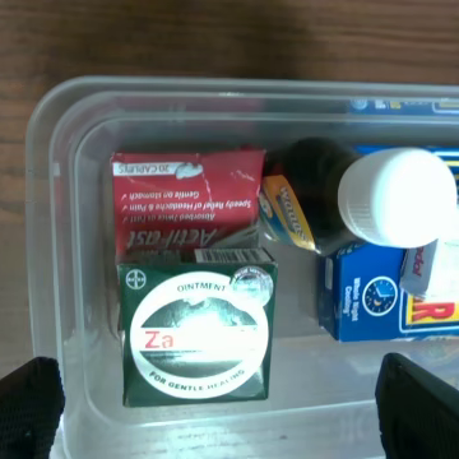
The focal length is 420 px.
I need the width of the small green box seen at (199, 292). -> Somewhere near 5.9 centimetres.
